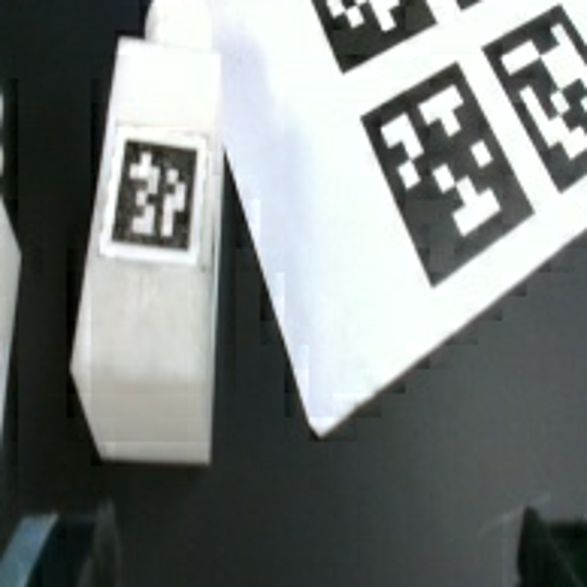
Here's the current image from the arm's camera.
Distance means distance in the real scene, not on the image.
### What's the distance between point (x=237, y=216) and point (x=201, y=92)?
3.2 cm

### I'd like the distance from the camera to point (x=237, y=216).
16.5 cm

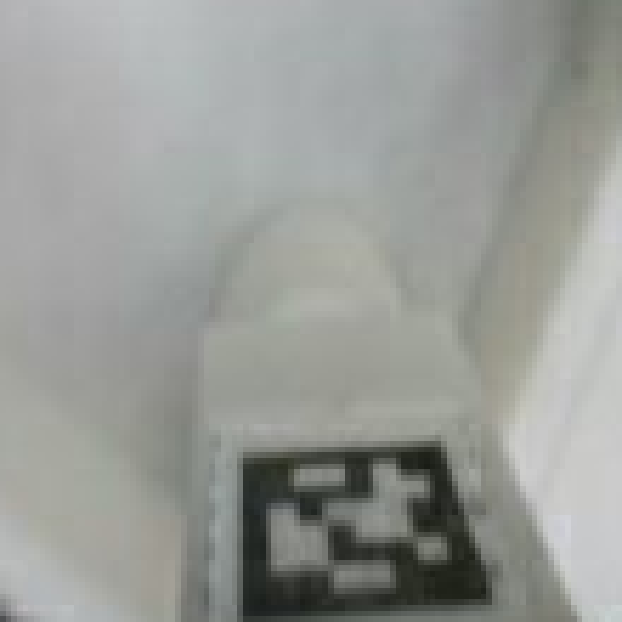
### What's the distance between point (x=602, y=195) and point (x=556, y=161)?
1.3 cm

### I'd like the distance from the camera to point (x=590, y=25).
13.0 cm

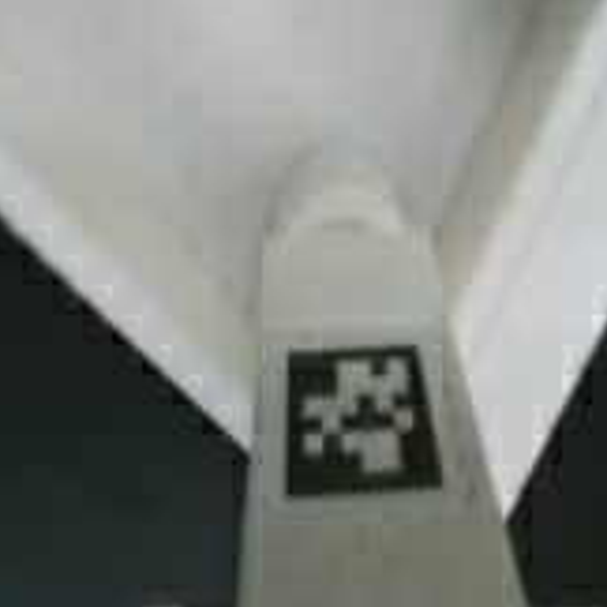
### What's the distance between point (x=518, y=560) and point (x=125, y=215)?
11.9 cm

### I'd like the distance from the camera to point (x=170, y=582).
17.0 cm

